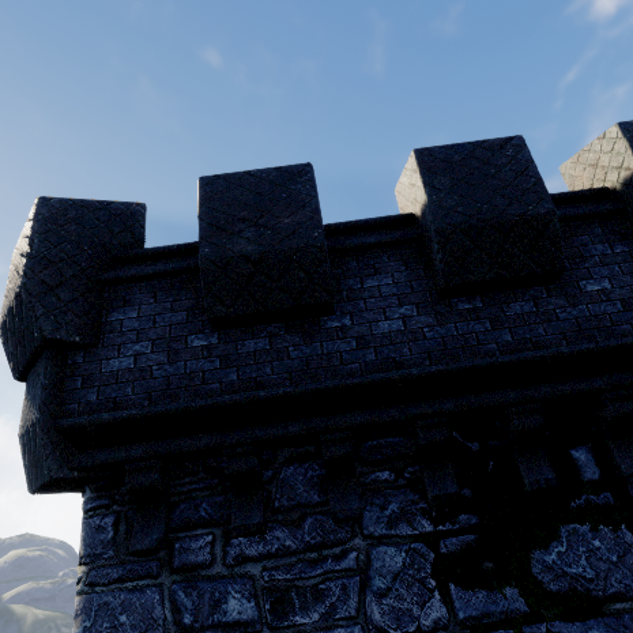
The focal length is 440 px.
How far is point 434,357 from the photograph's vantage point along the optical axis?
459cm

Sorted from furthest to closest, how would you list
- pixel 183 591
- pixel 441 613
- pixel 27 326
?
pixel 27 326
pixel 183 591
pixel 441 613

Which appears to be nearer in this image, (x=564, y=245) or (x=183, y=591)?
(x=183, y=591)

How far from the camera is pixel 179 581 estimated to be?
422 cm

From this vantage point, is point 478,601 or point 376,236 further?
point 376,236

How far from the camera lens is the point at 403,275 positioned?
16.7 ft

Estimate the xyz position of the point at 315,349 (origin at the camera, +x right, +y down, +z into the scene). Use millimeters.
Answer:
(-12, 366, 4734)

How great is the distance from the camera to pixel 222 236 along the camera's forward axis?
191 inches

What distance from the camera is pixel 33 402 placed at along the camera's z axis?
15.5 feet

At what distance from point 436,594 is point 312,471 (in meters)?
1.67

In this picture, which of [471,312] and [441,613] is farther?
[471,312]

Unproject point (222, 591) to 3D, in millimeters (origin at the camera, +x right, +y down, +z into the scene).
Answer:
(-920, 2699, 4154)

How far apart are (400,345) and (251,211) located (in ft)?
7.32

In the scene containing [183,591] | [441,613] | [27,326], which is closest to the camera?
[441,613]

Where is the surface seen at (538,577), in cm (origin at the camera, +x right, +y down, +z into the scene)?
(215, 254, 400)

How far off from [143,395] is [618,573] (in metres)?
5.07

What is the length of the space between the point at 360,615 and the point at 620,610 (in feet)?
8.03

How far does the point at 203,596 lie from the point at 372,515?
1.83m

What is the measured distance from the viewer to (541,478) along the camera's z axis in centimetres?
424

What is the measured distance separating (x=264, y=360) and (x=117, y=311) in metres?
1.85

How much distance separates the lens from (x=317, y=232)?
4.79 meters

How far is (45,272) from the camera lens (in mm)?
4905

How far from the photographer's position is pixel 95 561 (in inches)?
173
